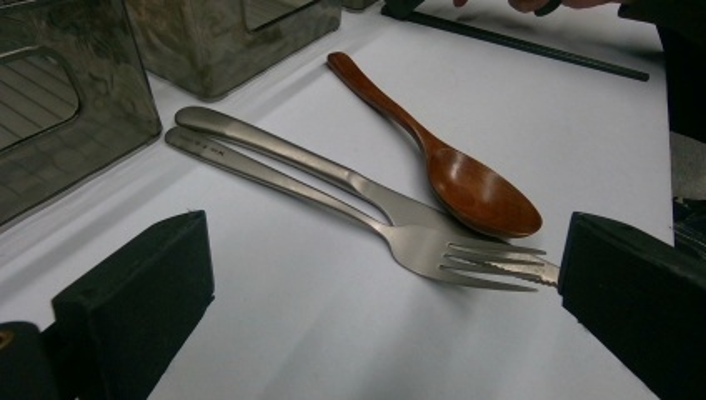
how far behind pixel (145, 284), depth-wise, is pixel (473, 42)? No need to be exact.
26 cm.
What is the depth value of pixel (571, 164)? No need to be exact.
Close to 23 cm.
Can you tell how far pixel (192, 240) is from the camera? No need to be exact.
Somewhere near 7 cm.
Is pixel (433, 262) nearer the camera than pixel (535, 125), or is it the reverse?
It looks like pixel (433, 262) is nearer.
